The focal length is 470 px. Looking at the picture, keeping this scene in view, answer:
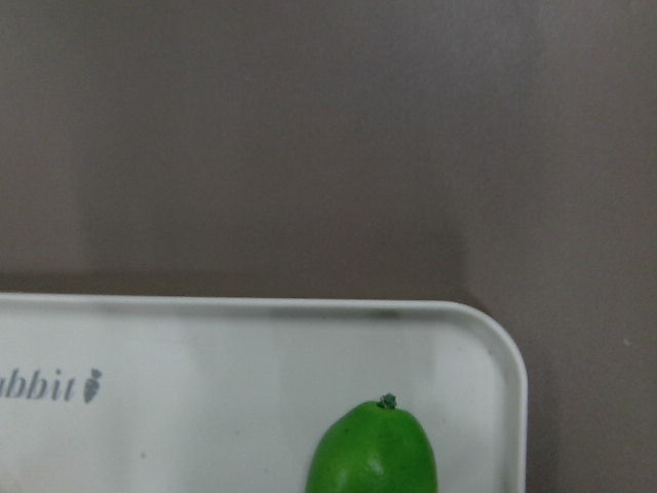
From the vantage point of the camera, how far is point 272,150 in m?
0.209

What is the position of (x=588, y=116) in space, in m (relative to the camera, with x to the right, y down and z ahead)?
(0.105, -0.052, 0.193)

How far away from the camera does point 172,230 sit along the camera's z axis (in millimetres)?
216

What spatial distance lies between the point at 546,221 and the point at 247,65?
0.144 m

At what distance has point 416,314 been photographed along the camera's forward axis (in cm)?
20.1

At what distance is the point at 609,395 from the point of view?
198mm

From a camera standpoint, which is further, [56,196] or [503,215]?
[56,196]

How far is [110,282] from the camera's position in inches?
8.70

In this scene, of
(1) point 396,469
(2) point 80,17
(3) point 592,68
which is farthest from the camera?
(2) point 80,17

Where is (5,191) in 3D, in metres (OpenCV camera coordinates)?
(-0.153, -0.025, 0.223)

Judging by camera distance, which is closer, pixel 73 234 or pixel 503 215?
pixel 503 215

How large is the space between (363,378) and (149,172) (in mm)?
134

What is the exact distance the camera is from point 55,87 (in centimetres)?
21.8

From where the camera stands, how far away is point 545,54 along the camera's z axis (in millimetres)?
193

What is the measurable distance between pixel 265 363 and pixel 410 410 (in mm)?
67

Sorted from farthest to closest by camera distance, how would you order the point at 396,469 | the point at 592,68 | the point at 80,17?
1. the point at 80,17
2. the point at 592,68
3. the point at 396,469

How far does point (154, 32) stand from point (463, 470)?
0.235 meters

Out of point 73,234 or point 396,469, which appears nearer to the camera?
point 396,469

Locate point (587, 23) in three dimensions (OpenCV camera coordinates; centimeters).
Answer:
(10.4, -8.9, 19.0)

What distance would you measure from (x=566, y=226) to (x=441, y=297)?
59mm

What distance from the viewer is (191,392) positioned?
217 millimetres

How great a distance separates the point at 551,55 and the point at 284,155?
0.385 feet

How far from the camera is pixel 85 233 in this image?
0.221 metres
